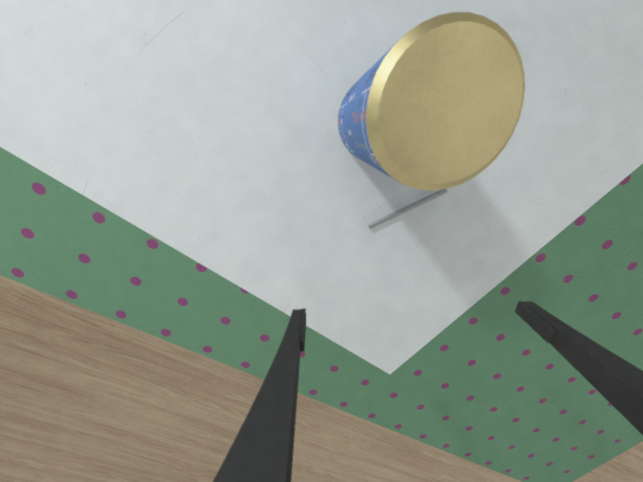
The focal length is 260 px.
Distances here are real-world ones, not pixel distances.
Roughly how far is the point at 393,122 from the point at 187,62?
0.180 m

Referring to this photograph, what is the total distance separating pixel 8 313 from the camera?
1222mm

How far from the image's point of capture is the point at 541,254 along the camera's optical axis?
0.907ft

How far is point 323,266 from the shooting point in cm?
26.9

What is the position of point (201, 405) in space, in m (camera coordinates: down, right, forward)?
(0.976, -0.712, 1.533)

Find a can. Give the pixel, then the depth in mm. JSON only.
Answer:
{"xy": [437, 103], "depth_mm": 103}

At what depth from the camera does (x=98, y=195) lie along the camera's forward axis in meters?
0.230

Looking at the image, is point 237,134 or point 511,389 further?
point 511,389

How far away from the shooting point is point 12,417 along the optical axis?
1.498 metres

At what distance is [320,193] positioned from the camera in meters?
0.238

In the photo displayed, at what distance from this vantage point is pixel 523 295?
0.297 m

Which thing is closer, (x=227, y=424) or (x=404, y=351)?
(x=404, y=351)

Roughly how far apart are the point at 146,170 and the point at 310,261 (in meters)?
0.167

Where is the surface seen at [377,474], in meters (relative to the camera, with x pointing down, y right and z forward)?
(1.727, 0.413, 1.914)

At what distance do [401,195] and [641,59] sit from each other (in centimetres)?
21.2

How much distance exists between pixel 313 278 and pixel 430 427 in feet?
1.033

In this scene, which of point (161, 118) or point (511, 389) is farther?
point (511, 389)

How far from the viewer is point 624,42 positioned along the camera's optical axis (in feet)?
0.663
